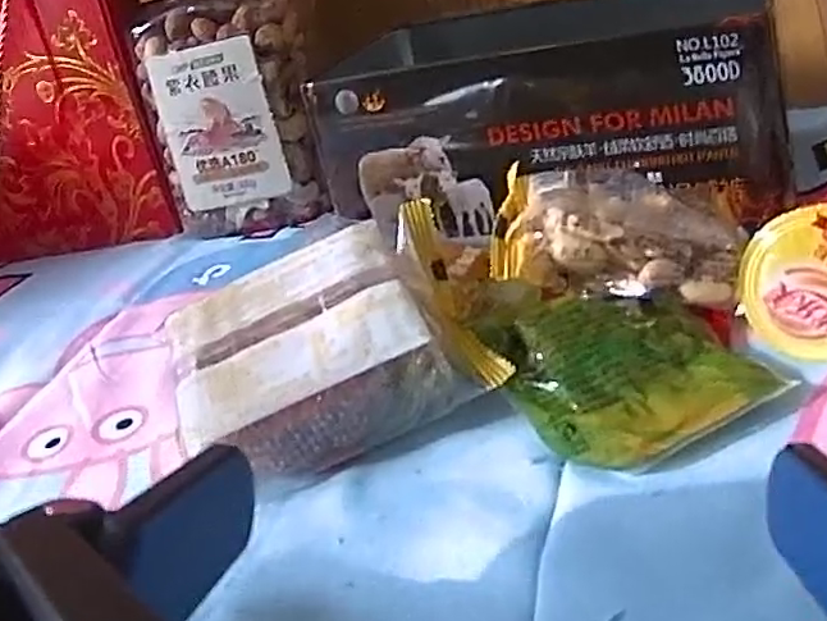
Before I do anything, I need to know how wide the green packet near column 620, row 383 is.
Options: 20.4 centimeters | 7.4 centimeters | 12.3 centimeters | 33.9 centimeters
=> 7.4 centimeters
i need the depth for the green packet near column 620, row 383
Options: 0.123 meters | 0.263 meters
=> 0.263 meters
